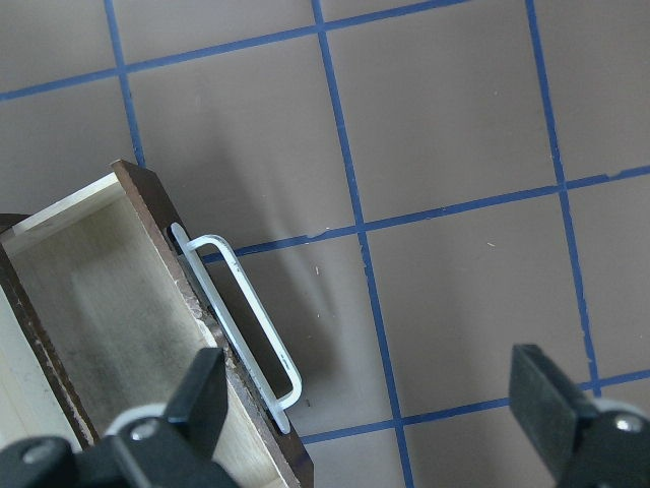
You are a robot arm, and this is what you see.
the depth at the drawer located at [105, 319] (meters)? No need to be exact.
0.47m

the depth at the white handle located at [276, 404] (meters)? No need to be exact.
0.41m

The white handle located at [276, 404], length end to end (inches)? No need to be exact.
7in

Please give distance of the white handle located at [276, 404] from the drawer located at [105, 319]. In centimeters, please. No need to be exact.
20cm

